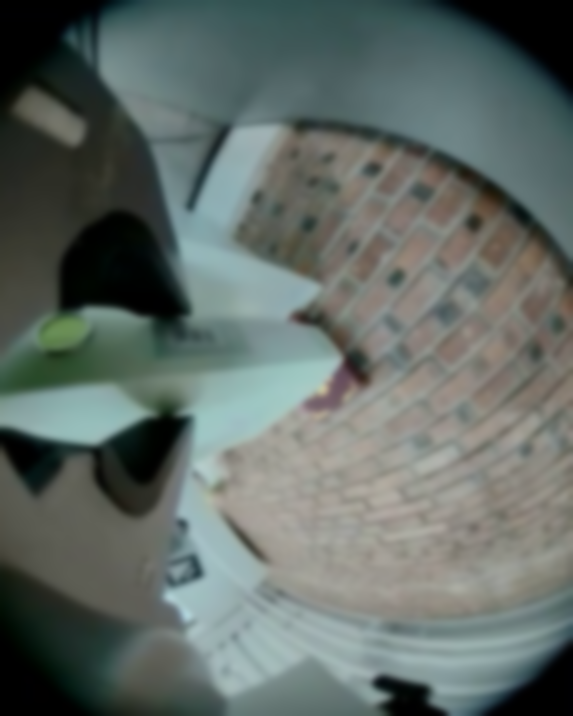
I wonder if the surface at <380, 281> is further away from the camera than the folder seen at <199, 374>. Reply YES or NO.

YES

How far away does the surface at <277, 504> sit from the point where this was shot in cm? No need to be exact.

about 67cm

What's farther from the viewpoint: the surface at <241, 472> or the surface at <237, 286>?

the surface at <241, 472>

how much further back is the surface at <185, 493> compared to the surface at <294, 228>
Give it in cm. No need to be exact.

about 70cm

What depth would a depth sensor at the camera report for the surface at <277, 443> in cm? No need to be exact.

about 58cm

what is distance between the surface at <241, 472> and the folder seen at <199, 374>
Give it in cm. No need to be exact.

about 93cm

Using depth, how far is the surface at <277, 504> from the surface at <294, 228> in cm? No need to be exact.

about 104cm

